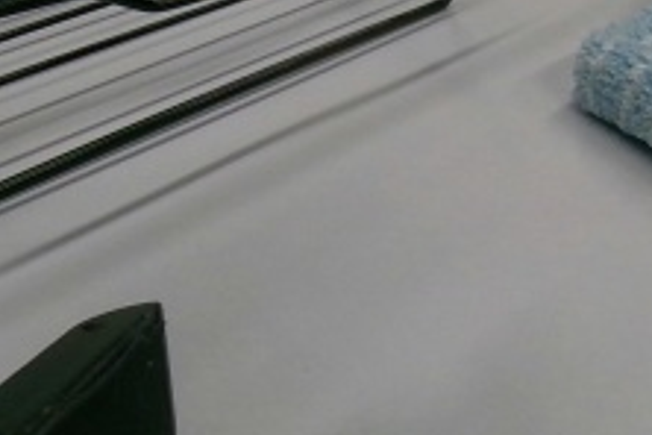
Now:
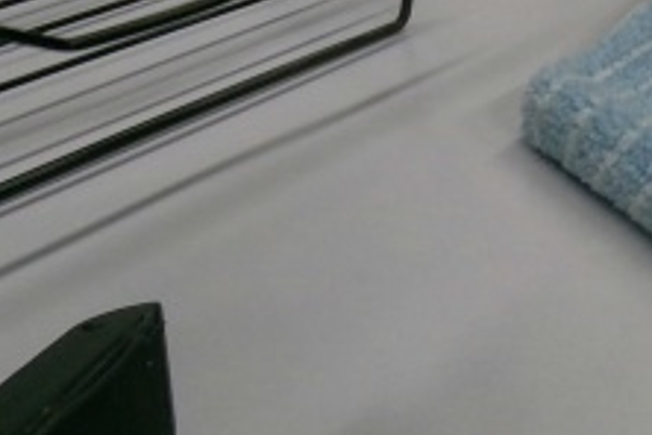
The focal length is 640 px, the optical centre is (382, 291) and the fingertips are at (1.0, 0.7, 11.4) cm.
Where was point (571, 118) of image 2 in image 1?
[625, 74]
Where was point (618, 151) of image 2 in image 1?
out of view
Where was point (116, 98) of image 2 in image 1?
[177, 71]
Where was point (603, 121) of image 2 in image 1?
out of view
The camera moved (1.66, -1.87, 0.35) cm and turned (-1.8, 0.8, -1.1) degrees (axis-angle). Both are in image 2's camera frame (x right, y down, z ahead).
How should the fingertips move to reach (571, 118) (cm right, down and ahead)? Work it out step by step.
Match in image 1: (625, 74)
Lens distortion: small
With the camera's turn undone = (625, 74) rotated by (1.8, -0.8, 1.1) degrees = (622, 57)
Disparity in y = 57 - 118 = -61 px
Pixels from centre = 57 - 291 = -234 px
Depth = (focal length * move down - pixels from centre * move ahead) / disparity = (640 * (-1.87) - (-234) * 0.35) / (-61) = (-1196.8 - (-81.9)) / (-61) = -1114.9 / (-61) = 18.3 cm
Right of the camera = (x - centre x) * depth / focal length = (571 - 382) * 18.3 / 640 = 5.4 cm
Down from the camera = (y - centre y) * depth / focal length = (118 - 291) * 18.3 / 640 = -4.9 cm
From the fingertips = (right, down, depth) - fingertips = (5.4, -4.9, 18.3) - (1.0, 0.7, 11.4) = (4.4, -5.6, 6.9) cm
Between the fingers? no
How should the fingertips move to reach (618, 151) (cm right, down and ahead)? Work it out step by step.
Match in image 1: out of view, so can't triangulate
Depth by eye ≈ 18.0 cm
Right of the camera = (x - centre x) * depth / focal length = (618 - 382) * 18.0 / 640 = 6.6 cm
Down from the camera = (y - centre y) * depth / focal length = (151 - 291) * 18.0 / 640 = -3.9 cm
From the fingertips = (right, down, depth) - fingertips = (6.6, -3.9, 18.0) - (1.0, 0.7, 11.4) = (5.6, -4.6, 6.6) cm
Between the fingers? no
